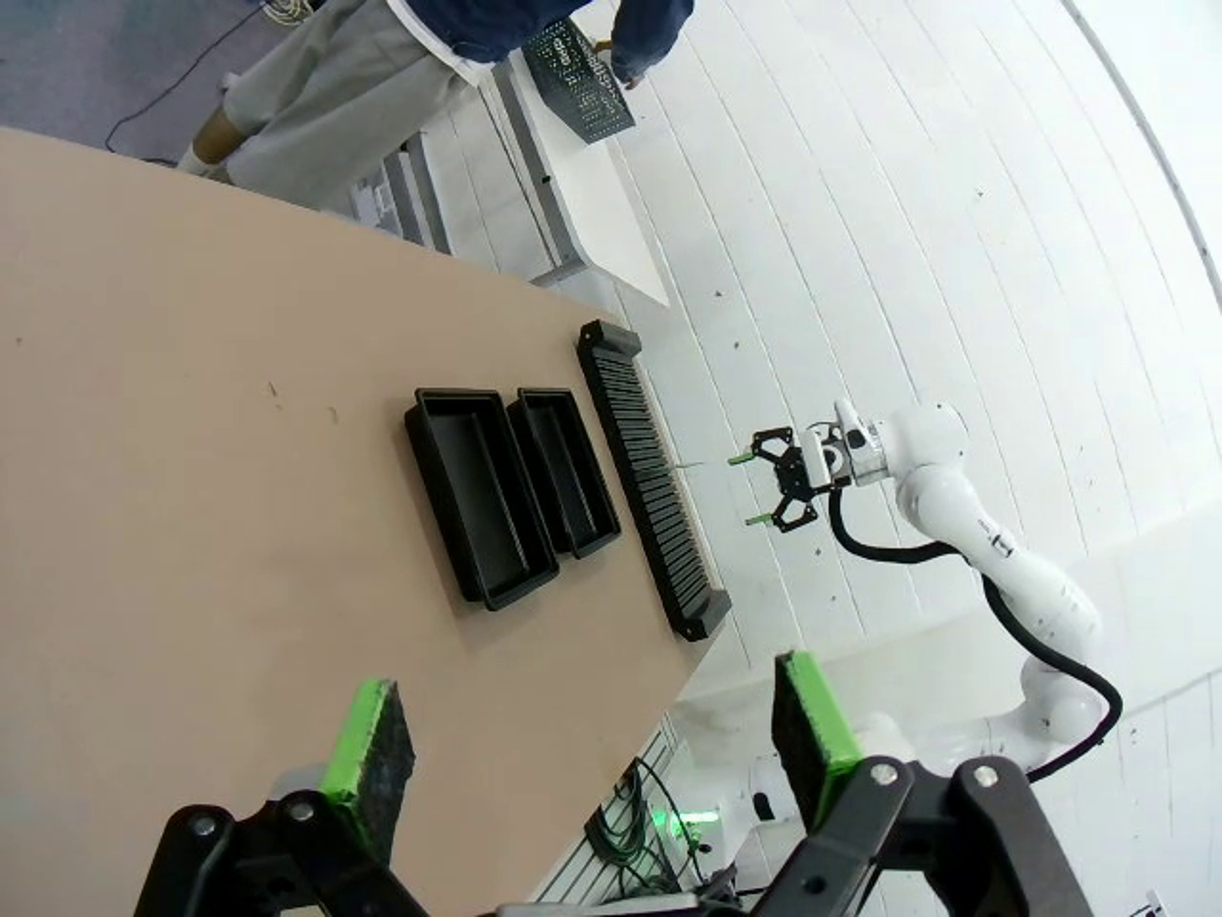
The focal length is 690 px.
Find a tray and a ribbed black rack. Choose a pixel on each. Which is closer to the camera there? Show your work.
Tray: pixel (478, 486), depth: about 62.7 cm
Ribbed black rack: pixel (697, 606), depth: about 100.0 cm
Comparison: 62.7 < 100.0
Answer: tray
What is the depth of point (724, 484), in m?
2.16
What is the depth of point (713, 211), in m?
2.13
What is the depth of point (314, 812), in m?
0.09
